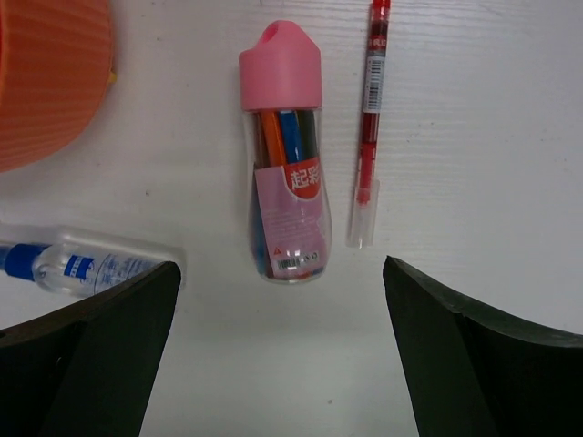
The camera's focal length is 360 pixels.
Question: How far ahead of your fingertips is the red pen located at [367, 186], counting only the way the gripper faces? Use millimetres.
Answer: 77 millimetres

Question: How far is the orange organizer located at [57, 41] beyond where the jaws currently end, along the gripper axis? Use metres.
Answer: 0.056 metres

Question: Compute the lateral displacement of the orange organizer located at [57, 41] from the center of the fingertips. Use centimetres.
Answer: left by 8.2 centimetres

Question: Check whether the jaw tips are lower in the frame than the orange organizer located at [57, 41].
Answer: yes

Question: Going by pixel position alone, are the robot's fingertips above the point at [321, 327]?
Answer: yes

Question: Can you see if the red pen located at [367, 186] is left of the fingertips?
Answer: no

